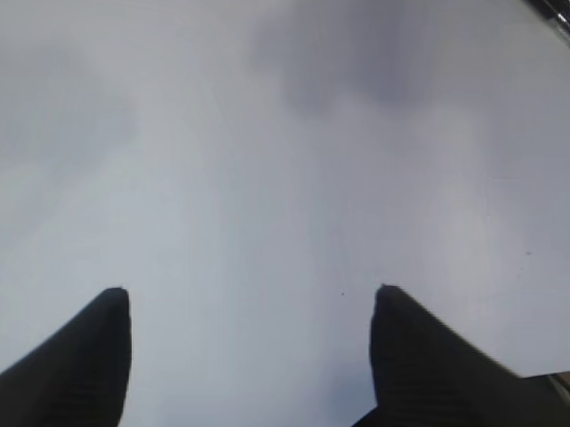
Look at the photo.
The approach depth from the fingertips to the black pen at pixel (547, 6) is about 7.1 in.
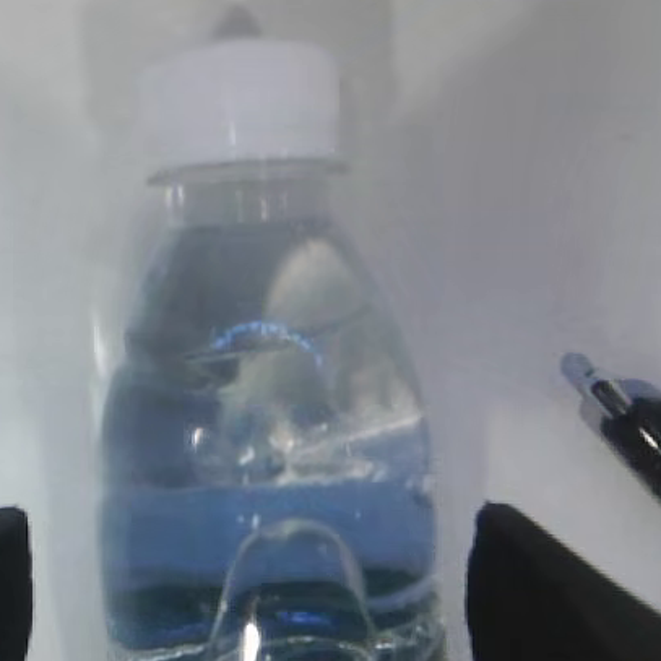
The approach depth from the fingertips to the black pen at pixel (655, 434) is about 1.8 in.
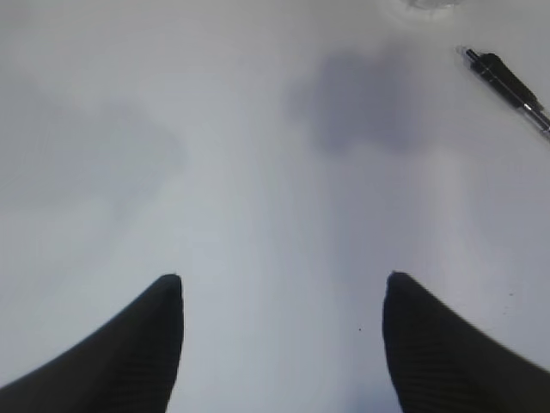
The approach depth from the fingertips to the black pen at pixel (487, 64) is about 7.6 in.
